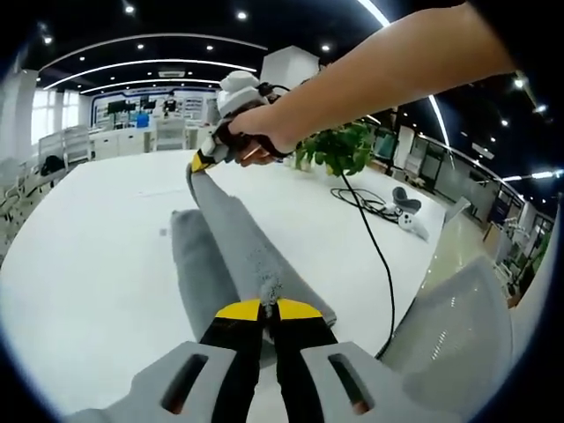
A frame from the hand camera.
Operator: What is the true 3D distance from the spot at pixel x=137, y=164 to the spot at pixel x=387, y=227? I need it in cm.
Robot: About 103.8 cm.
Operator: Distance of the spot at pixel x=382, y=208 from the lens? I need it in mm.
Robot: About 624 mm.
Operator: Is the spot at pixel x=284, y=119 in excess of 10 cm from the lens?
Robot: Yes.
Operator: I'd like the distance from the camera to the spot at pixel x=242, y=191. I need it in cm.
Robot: About 56.4 cm.
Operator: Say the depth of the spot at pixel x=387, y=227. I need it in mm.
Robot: About 537 mm.
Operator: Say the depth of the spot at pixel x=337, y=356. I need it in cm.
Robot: About 5.3 cm.
